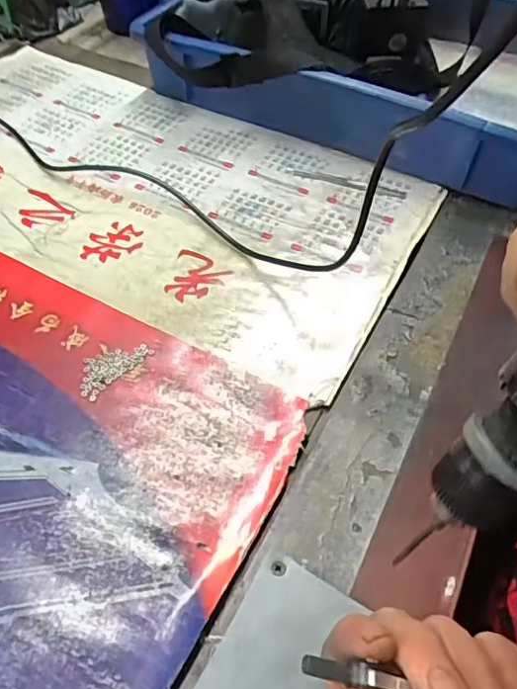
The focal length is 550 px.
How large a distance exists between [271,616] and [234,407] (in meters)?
0.125

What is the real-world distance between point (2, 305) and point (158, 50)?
0.285m

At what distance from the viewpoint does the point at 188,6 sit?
0.573 meters

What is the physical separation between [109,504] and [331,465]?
0.444ft

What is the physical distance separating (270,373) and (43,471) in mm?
157

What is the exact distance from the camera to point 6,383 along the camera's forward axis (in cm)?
37.2

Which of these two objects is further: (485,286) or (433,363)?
(485,286)

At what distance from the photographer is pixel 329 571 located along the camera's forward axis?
308 millimetres

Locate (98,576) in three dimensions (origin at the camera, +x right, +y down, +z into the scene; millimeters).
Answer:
(-87, 125, 301)

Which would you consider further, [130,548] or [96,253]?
[96,253]

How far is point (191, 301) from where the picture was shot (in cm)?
42.1

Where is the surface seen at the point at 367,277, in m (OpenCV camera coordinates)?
(0.086, -0.053, 0.438)

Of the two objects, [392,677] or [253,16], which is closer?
[392,677]

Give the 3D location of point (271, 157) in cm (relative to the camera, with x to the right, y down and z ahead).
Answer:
(1.2, -18.1, 52.9)

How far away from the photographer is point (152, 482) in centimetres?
33.2

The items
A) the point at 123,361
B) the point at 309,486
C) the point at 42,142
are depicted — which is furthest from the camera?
the point at 42,142

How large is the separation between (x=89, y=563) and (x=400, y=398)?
217mm

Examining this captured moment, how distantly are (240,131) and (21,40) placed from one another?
31.3cm

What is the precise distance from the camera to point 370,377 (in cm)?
38.5

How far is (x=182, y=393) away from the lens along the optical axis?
0.371 meters

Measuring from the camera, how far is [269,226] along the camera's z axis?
47.2cm

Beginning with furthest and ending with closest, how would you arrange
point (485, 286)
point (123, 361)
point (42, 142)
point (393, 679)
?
point (42, 142) → point (485, 286) → point (123, 361) → point (393, 679)

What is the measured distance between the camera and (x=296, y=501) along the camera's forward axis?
1.082 ft
